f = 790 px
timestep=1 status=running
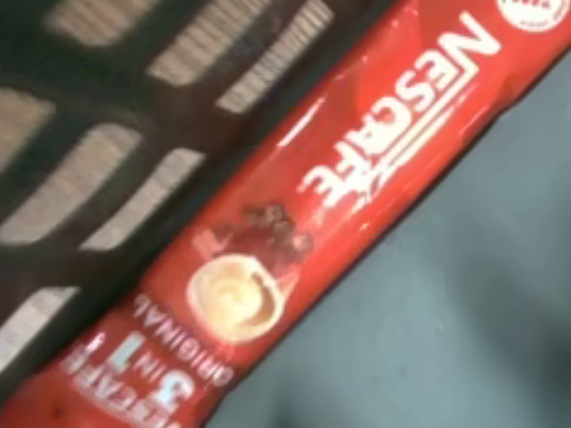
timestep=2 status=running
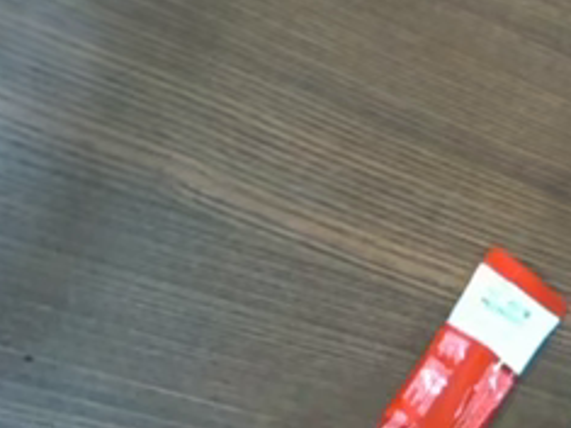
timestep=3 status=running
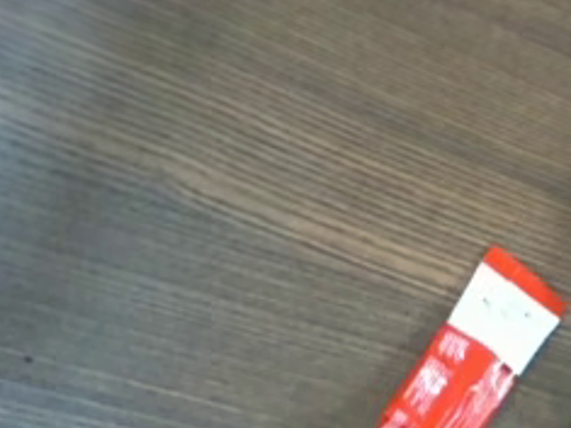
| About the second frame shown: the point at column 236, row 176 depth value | 10 inches |
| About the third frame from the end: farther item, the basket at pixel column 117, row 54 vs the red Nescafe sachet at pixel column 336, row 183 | the red Nescafe sachet |
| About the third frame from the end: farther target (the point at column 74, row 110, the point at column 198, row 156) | the point at column 198, row 156 |
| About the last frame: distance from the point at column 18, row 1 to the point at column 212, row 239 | 4 inches |
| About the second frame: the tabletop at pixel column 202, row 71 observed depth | 11 inches |
